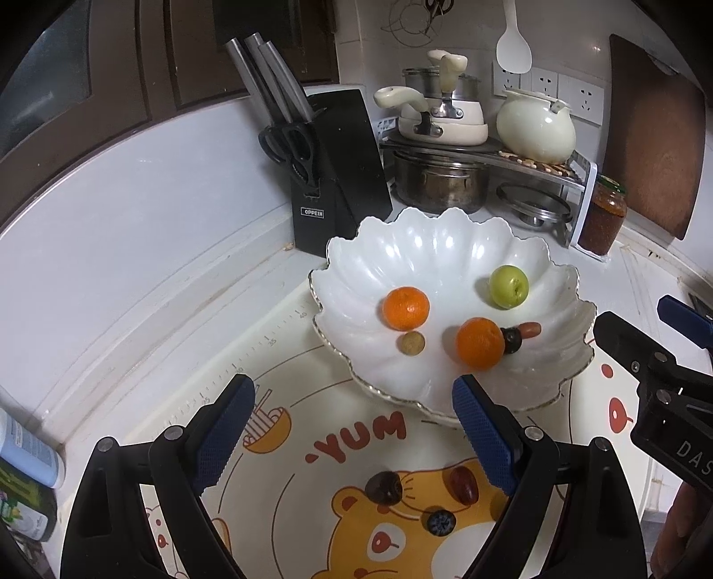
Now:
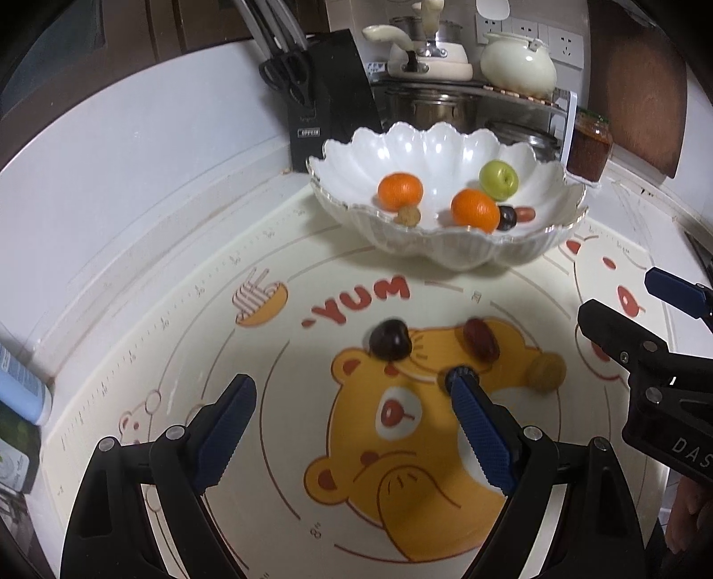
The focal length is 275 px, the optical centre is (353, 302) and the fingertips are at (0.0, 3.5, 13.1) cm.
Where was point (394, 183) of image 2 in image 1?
[400, 303]
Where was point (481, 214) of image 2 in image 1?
[485, 349]
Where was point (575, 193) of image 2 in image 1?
[585, 319]
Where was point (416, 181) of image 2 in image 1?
[422, 297]
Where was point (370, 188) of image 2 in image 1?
[375, 295]
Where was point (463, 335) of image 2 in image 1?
[449, 478]
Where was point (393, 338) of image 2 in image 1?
[386, 492]
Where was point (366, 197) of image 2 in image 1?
[371, 308]
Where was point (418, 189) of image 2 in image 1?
[424, 307]
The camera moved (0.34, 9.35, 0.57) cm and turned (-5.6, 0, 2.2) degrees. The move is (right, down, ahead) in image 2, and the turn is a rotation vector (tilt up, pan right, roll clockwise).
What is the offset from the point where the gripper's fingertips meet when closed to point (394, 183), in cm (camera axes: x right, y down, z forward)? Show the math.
In image 1: (400, 303)
Lens distortion: too large to triangulate
Depth by eye: about 25.3 cm
Right of the camera: about 4.1 cm
Down from the camera: about -11.9 cm
Offset = (right, down, depth) - fingertips = (4.1, -11.9, 25.3) - (0.0, 3.5, 13.1) = (4.1, -15.4, 12.2) cm
Between the fingers? no
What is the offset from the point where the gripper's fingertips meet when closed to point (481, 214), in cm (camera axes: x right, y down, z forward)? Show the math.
In image 1: (485, 349)
Lens distortion: too large to triangulate
Depth by eye: about 21.0 cm
Right of the camera: about 11.1 cm
Down from the camera: about -7.7 cm
Offset = (right, down, depth) - fingertips = (11.1, -7.7, 21.0) - (0.0, 3.5, 13.1) = (11.1, -11.2, 7.9) cm
Between the fingers? no
